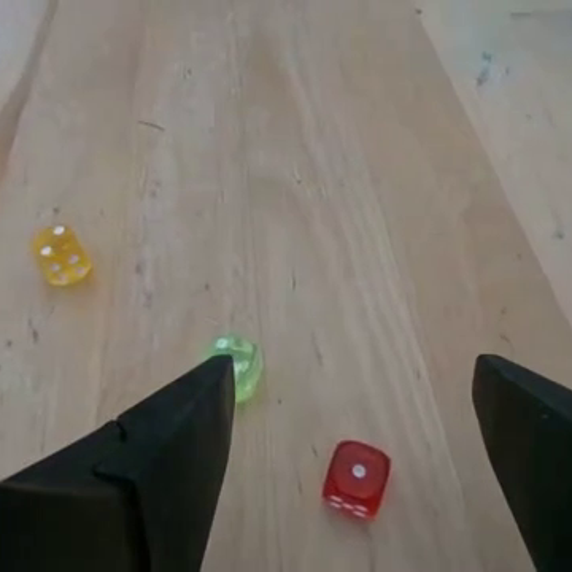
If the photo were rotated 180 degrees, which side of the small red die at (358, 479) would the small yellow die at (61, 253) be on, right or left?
right
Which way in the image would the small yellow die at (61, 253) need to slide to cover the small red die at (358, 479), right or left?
right
